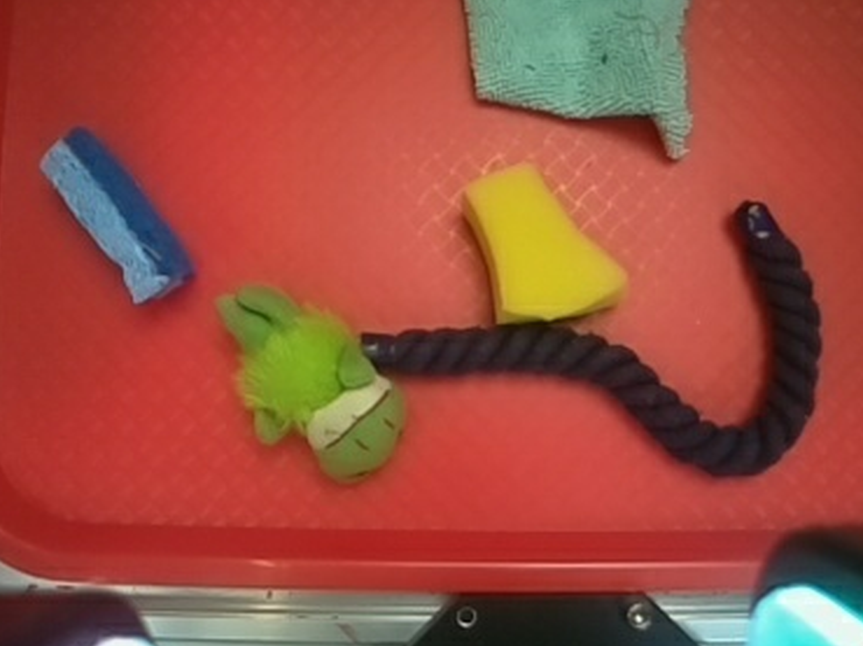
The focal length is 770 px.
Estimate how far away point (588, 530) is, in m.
0.266
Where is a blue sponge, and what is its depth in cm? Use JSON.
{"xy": [117, 213], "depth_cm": 25.0}
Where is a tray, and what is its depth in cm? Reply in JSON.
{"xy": [458, 535], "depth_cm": 26.5}
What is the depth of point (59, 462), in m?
0.269
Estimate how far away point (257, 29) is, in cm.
28.3
